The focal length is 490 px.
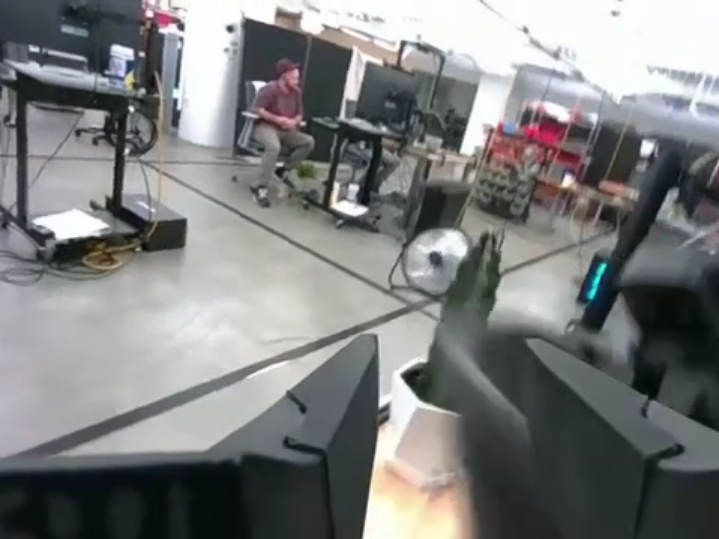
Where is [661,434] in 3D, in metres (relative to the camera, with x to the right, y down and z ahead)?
(0.041, 0.022, 0.061)

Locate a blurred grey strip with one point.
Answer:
(472,404)

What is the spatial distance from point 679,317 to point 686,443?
258 millimetres

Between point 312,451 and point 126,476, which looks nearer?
point 126,476

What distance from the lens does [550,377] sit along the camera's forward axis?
0.09 meters

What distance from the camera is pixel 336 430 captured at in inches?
2.59

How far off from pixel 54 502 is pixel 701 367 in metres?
0.29

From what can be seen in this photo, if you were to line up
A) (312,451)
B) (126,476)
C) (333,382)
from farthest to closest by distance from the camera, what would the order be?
(333,382)
(312,451)
(126,476)

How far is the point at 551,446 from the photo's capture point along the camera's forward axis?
8.5 cm

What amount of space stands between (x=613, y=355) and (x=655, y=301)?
1.65 inches

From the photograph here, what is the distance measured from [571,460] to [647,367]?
0.23 m

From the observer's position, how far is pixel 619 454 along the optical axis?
2.48 inches

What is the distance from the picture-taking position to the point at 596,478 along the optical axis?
0.07 meters

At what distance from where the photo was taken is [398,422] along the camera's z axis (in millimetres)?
693

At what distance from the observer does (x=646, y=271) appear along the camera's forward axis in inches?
10.82

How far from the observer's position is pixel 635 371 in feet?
0.90

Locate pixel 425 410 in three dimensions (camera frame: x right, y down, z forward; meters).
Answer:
(0.090, 0.191, 0.650)

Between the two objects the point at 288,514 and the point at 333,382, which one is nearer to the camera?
the point at 288,514
